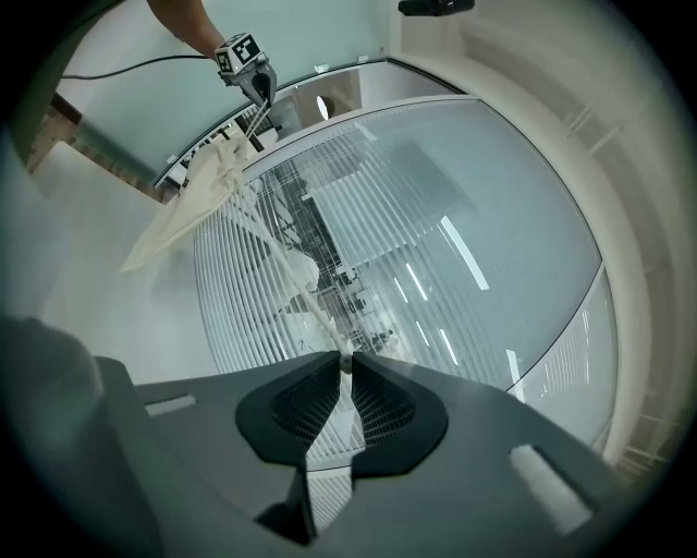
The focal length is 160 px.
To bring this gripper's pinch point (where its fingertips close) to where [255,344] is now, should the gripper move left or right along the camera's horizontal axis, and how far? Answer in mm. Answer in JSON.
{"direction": "left", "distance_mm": 250}

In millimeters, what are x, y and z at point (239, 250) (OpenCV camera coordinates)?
(-343, -79, 454)

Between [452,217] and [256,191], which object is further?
[256,191]

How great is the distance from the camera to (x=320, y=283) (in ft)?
1.340

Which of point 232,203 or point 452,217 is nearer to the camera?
point 452,217

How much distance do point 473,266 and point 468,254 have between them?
0.110 feet

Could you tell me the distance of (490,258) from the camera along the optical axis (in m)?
0.365

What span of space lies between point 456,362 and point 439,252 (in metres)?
0.277

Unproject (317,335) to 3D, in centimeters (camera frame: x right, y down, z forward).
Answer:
(-7.8, 14.6, 38.6)

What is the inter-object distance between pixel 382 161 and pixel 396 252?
301 millimetres

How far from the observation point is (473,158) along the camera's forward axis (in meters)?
0.421

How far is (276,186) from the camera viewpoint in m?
0.483

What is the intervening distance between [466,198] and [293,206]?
1.698ft

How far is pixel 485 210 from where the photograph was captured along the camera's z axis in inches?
15.29

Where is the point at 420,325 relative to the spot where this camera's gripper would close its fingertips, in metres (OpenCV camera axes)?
(0.175, 0.064, 0.254)

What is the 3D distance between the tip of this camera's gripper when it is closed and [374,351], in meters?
0.291

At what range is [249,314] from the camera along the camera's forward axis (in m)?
0.413

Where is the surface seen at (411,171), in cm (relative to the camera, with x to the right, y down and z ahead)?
(18.6, -31.4, 43.4)

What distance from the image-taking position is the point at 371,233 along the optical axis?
417 millimetres

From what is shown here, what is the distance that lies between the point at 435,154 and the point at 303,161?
1.456 feet

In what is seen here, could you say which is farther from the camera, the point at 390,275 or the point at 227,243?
the point at 227,243

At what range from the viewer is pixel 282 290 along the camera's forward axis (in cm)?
41.7

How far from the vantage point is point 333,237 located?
427 millimetres

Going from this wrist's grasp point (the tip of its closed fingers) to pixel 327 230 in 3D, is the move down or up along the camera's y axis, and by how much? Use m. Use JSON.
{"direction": "up", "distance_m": 0.174}

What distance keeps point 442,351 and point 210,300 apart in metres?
0.674
